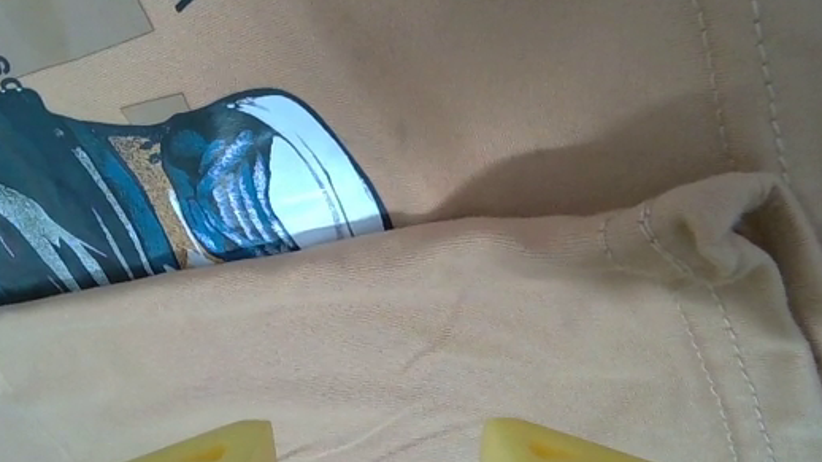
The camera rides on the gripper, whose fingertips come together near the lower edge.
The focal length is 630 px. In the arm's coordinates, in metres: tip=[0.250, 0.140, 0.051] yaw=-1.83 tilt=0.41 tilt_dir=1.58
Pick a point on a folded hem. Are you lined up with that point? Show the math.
Folded hem: at (391, 343)
Spot straight below the gripper: (459, 280)
Error right in the picture ≈ -0.015 m
Error up in the picture ≈ -0.025 m
Picture right, in the arm's axes = (cos(yaw), sin(yaw)) = (cos(-1.83), sin(-1.83)) = (-0.256, -0.967)
Picture up, in the arm's axes = (-sin(yaw), cos(yaw)) = (0.967, -0.256)
Move = error right × picture right + error up × picture up = -0.015 × (-0.256, -0.967) + (-0.025) × (0.967, -0.256) = (-0.020, 0.021) m
Target = tip + move = (0.250, 0.140) + (-0.020, 0.021) = (0.230, 0.161) m
Distance to move = √((-0.020)² + 0.021²) = 0.029 m
Lined up (within 0.02 m)? 0.029 ≥ 0.02, so no
